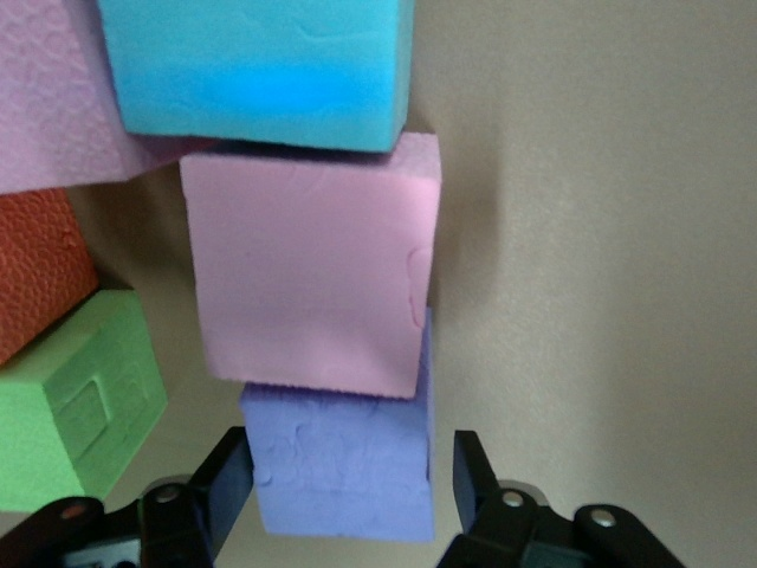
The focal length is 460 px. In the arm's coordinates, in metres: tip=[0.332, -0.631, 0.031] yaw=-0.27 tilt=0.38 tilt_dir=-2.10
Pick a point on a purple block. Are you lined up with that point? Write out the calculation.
Purple block: pixel (337, 498)
Going straight down, the gripper lands at: (353, 462)
Error right in the picture ≈ -0.002 m
Error up in the picture ≈ 0.001 m
Picture right, in the arm's axes = (cos(yaw), sin(yaw)) = (cos(-0.27), sin(-0.27)) = (0.964, -0.267)
Picture up, in the arm's axes = (-sin(yaw), cos(yaw)) = (0.267, 0.964)
Move = error right × picture right + error up × picture up = -0.002 × (0.964, -0.267) + 0.001 × (0.267, 0.964) = (-0.002, 0.001) m
Target = tip + move = (0.332, -0.631) + (-0.002, 0.001) = (0.330, -0.630) m
Distance to move = √((-0.002)² + 0.001²) = 0.002 m
Lined up (within 0.02 m)? 0.002 < 0.02, so yes
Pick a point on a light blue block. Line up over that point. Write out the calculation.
Light blue block: pixel (254, 64)
Going straight down, the gripper lands at: (353, 462)
Error right in the picture ≈ -0.011 m
Error up in the picture ≈ 0.129 m
Picture right, in the arm's axes = (cos(yaw), sin(yaw)) = (cos(-0.27), sin(-0.27)) = (0.964, -0.267)
Picture up, in the arm's axes = (-sin(yaw), cos(yaw)) = (0.267, 0.964)
Move = error right × picture right + error up × picture up = -0.011 × (0.964, -0.267) + 0.129 × (0.267, 0.964) = (0.024, 0.127) m
Target = tip + move = (0.332, -0.631) + (0.024, 0.127) = (0.356, -0.504) m
Distance to move = √(0.024² + 0.127²) = 0.129 m
Lined up before the move (within 0.02 m)? 0.129 ≥ 0.02, so no
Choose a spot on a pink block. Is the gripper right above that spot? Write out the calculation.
Pink block: pixel (315, 277)
Going straight down, the gripper lands at: (353, 462)
Error right in the picture ≈ -0.003 m
Error up in the picture ≈ 0.081 m
Picture right, in the arm's axes = (cos(yaw), sin(yaw)) = (cos(-0.27), sin(-0.27)) = (0.964, -0.267)
Picture up, in the arm's axes = (-sin(yaw), cos(yaw)) = (0.267, 0.964)
Move = error right × picture right + error up × picture up = -0.003 × (0.964, -0.267) + 0.081 × (0.267, 0.964) = (0.019, 0.079) m
Target = tip + move = (0.332, -0.631) + (0.019, 0.079) = (0.351, -0.552) m
Distance to move = √(0.019² + 0.079²) = 0.081 m
Lined up (within 0.02 m)? 0.081 ≥ 0.02, so no
